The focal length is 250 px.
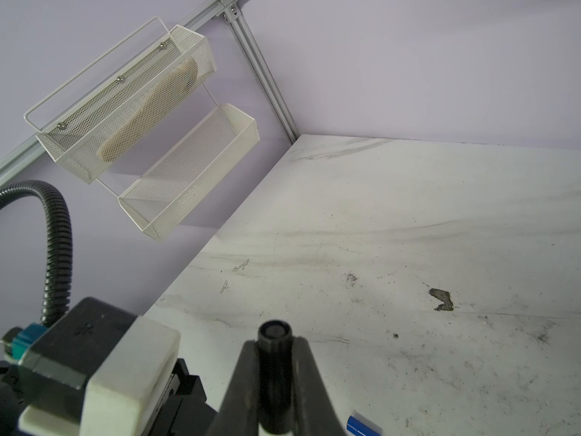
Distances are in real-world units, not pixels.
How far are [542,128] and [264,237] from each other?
1.607 ft

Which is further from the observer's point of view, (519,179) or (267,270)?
(267,270)

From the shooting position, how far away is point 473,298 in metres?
0.319

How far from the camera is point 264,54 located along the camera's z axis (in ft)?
2.120

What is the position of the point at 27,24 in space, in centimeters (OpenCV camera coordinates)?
(-46.0, -31.6, 38.9)

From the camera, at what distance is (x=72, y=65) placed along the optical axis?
17.21 inches

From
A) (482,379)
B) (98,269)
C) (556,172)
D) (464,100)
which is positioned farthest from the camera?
(98,269)

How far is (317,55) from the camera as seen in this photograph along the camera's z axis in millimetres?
541

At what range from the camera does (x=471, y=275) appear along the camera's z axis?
1.098 feet

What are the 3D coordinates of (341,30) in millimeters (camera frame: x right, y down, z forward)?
(95, -332, 466)

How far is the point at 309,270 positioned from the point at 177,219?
11.61 inches

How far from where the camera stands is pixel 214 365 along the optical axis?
1.403ft

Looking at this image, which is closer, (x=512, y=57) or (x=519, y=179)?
(x=512, y=57)

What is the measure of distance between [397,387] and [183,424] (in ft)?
0.839

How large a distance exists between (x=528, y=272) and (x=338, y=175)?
351mm

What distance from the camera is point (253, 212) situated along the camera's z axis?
65.4 cm

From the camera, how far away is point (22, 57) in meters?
0.395

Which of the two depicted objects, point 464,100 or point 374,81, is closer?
point 464,100

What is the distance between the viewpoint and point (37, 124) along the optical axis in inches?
16.71

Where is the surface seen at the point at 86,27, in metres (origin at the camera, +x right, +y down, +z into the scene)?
(-0.393, -0.344, 0.437)

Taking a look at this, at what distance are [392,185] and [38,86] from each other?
0.682m

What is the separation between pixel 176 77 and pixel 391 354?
53.3cm

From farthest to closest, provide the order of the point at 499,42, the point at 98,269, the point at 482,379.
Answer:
the point at 98,269 → the point at 499,42 → the point at 482,379
